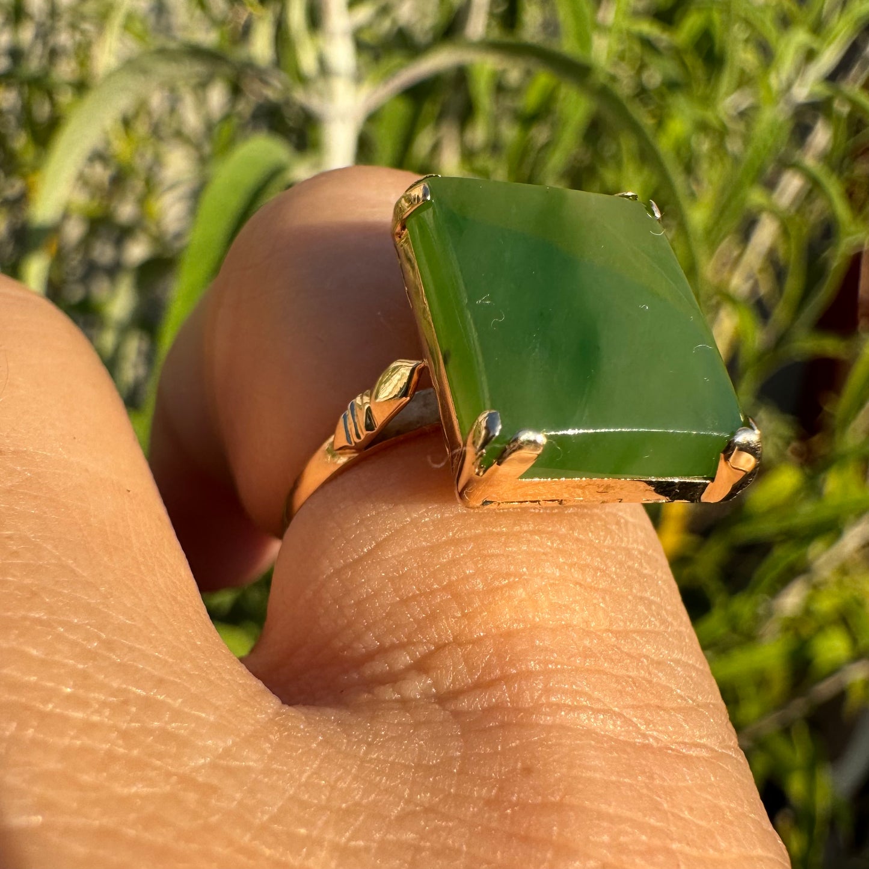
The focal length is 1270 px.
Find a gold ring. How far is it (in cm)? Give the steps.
Location: (548, 356)
Edge pixels: (409, 297), (761, 443)
Apparent size = √((761 - 409)² + (443 - 297)²) = 381 px
Real size ≈ 1.8 cm
Distance from the camera = focal length · real size / apparent size = 1270 · 1.8 / 381 = 6.0 cm
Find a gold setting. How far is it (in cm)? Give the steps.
Location: (468, 454)
Edge pixels: (361, 394), (732, 495)
Apparent size = √((732 - 361)² + (495 - 394)²) = 385 px
Real size ≈ 1.8 cm
Distance from the camera = focal length · real size / apparent size = 1270 · 1.8 / 385 = 5.9 cm
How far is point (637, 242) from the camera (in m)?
0.064
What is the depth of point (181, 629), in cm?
5.6
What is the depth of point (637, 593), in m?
0.062
